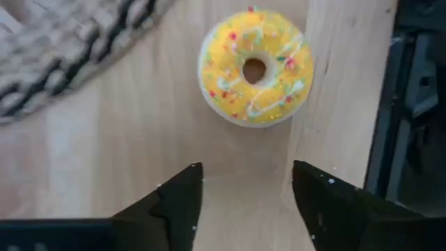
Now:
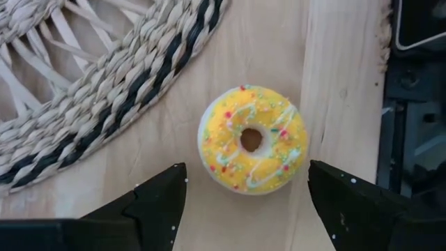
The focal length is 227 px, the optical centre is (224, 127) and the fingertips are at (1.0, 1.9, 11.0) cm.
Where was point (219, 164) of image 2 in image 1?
[219, 89]
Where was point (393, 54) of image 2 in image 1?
out of view
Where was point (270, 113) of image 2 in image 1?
[278, 39]
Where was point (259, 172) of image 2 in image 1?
[261, 101]
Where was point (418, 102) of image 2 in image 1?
[429, 34]
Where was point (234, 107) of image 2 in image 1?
[240, 28]
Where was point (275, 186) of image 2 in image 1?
[276, 117]
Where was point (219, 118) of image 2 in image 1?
[224, 39]
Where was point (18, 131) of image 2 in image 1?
out of view
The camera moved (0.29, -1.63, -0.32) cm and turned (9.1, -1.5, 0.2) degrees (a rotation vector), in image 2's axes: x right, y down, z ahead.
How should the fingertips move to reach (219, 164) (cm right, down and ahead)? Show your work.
Match in image 1: (219, 89)
Lens distortion: small
Corrected for the turn = (219, 89) rotated by (-9.1, 1.5, -0.2) degrees = (225, 125)
Shift in y = 125 - 164 = -39 px
Pixels from centre = 125 - 127 = -2 px
Depth = (focal length * move down - pixels from centre * move ahead) / shift = (227 * (-1.63) - (-2) * (-0.32)) / (-39) = (-370.01 - 0.64) / (-39) = -370.65 / (-39) = 9.5 cm
Right of the camera = (x - centre x) * depth / focal length = (219 - 224) * 9.5 / 227 = -0.2 cm
Down from the camera = (y - centre y) * depth / focal length = (164 - 127) * 9.5 / 227 = 1.5 cm
Offset = (right, down, depth) - fingertips = (-0.2, 1.5, 9.5) - (1.0, 1.9, 11.0) = (-1.2, -0.4, -1.5) cm
Is that point where the fingertips would close? yes
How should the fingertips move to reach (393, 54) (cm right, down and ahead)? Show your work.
Match in image 1: out of view, so can't triangulate
Depth ~ 11.4 cm
Right of the camera = (x - centre x) * depth / focal length = (393 - 224) * 11.4 / 227 = 8.5 cm
Down from the camera = (y - centre y) * depth / focal length = (54 - 127) * 11.4 / 227 = -3.7 cm
Offset = (right, down, depth) - fingertips = (8.5, -3.7, 11.4) - (1.0, 1.9, 11.0) = (7.5, -5.6, 0.4) cm
Is that point where the fingertips would close? no
